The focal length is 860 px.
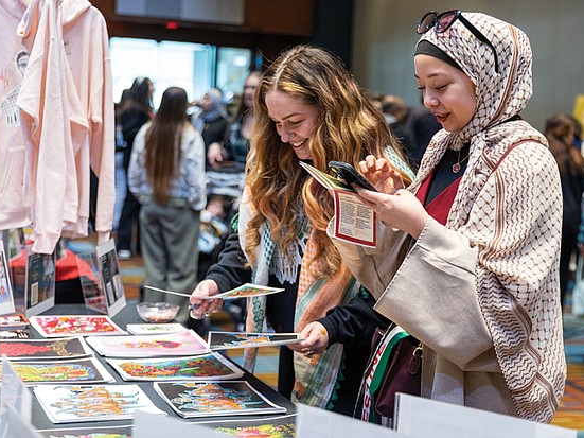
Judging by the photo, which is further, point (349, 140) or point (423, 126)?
point (423, 126)

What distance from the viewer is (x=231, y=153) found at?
6758 millimetres

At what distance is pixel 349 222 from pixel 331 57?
0.64 m

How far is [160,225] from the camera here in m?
6.11

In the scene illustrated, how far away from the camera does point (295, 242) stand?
7.26 feet

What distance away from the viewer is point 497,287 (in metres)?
1.57

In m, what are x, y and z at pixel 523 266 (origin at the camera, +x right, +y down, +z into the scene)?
(0.42, 0.09, 1.56)

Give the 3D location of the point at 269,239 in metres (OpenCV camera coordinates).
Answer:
(-0.06, 0.05, 2.26)

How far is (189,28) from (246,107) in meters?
4.59

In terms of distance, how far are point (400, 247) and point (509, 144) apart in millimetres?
303

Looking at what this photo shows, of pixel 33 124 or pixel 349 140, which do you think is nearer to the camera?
pixel 349 140

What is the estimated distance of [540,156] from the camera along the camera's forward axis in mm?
1627

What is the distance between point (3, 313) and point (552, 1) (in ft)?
23.4

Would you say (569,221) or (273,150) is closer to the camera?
(273,150)

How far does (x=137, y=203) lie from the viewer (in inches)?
379

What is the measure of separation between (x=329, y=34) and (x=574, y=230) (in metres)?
6.16

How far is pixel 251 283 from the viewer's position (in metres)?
2.32

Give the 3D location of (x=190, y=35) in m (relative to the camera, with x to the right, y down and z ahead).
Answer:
(-1.25, -2.25, 10.61)

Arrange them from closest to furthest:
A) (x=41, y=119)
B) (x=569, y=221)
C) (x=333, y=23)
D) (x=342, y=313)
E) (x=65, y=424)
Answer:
1. (x=65, y=424)
2. (x=342, y=313)
3. (x=41, y=119)
4. (x=569, y=221)
5. (x=333, y=23)

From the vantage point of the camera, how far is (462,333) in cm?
158

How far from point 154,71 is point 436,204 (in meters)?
9.34

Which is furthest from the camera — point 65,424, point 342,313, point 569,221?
point 569,221

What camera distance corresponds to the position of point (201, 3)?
1033cm
